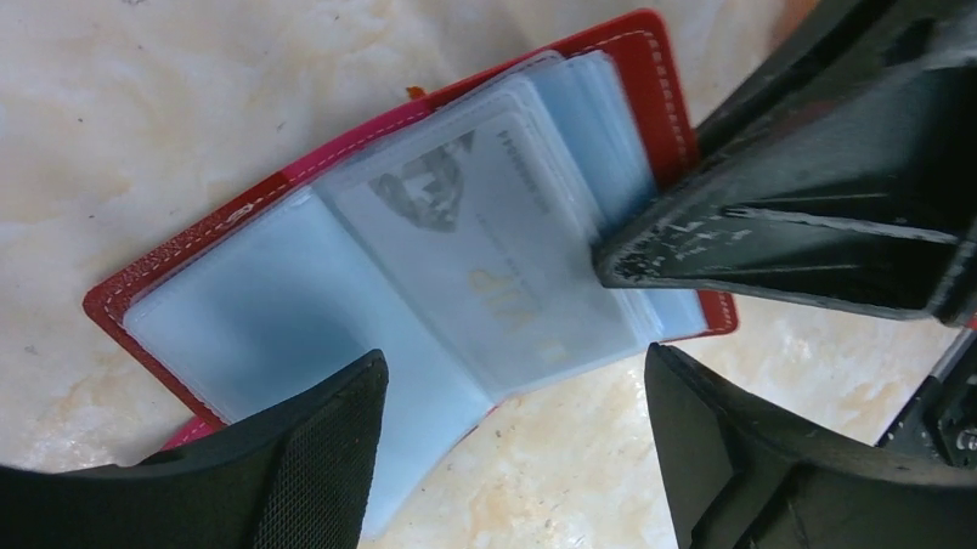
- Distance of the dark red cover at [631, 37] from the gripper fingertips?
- About 8.6 cm.
